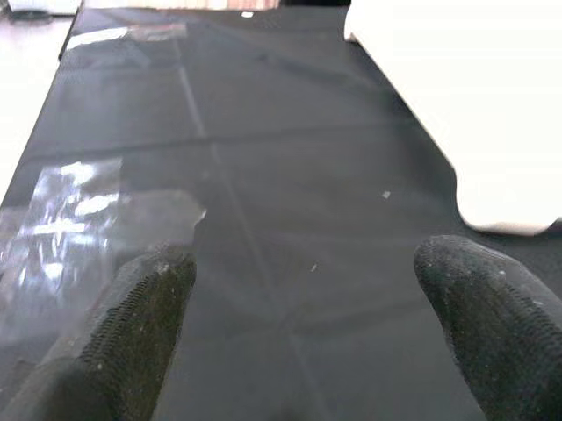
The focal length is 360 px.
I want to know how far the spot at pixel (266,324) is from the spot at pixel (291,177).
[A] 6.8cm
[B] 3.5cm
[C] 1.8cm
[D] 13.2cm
D
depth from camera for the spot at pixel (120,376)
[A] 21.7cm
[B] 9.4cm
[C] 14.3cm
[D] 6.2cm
D
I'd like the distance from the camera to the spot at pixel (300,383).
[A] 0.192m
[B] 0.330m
A
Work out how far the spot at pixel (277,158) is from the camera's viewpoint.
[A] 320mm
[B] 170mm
A
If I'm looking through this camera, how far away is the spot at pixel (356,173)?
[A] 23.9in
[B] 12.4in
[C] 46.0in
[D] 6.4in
B
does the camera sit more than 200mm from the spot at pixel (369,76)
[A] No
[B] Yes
B
